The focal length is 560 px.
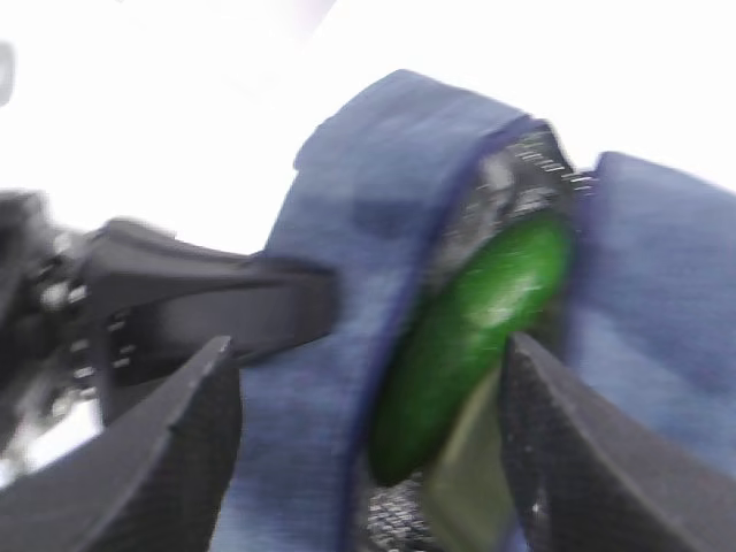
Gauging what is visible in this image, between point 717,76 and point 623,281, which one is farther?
point 717,76

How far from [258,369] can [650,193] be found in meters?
0.126

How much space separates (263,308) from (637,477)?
0.387 ft

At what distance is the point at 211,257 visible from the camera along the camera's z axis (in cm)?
18.2

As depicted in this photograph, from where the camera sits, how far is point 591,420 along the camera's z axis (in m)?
0.084

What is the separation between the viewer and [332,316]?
16.7cm

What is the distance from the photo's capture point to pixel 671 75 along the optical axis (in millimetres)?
335

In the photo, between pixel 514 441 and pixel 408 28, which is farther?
pixel 408 28

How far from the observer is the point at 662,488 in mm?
67

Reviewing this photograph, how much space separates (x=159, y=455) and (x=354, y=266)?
96mm

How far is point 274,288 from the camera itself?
6.55 inches

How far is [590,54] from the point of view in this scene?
0.374 m

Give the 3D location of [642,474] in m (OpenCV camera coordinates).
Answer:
(0.034, 0.027, 0.070)

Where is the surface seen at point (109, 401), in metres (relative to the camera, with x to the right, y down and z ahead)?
(-0.081, 0.046, 0.176)

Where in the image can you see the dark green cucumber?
(473, 328)

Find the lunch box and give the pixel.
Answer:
(465, 482)

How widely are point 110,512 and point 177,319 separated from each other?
118mm

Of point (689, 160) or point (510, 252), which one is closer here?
point (510, 252)

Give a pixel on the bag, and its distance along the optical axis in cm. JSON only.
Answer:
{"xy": [316, 345], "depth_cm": 16.9}

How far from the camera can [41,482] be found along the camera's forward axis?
0.069 meters
